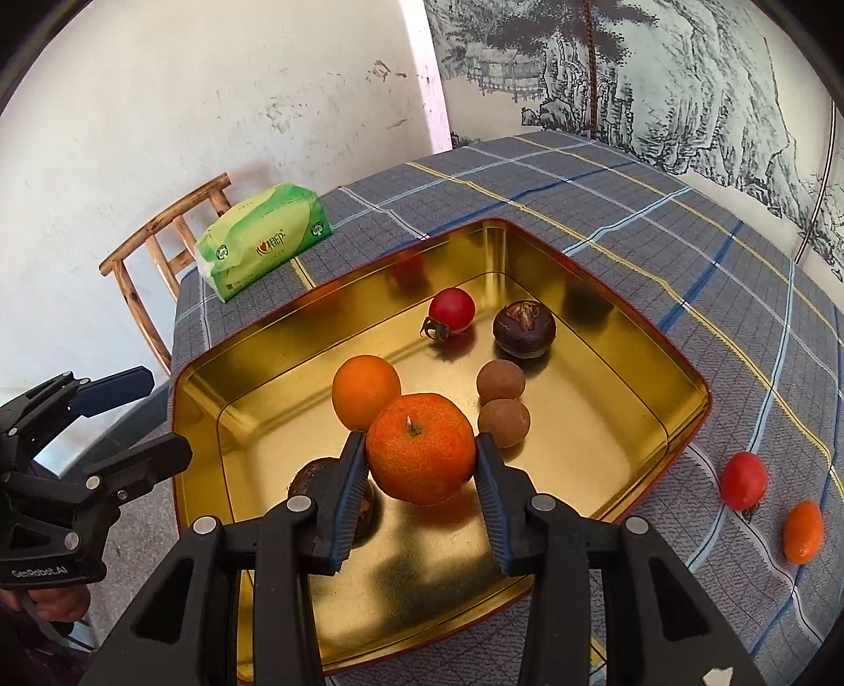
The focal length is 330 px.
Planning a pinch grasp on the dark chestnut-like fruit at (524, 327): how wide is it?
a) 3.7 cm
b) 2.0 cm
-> a
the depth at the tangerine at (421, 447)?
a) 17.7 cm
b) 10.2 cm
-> b
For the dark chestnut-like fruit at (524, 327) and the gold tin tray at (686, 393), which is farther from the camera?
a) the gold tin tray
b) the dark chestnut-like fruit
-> b
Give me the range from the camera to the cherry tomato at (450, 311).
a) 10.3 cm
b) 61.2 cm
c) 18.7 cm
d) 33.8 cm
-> c
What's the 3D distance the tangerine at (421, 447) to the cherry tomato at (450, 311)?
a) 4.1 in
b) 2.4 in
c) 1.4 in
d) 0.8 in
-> a
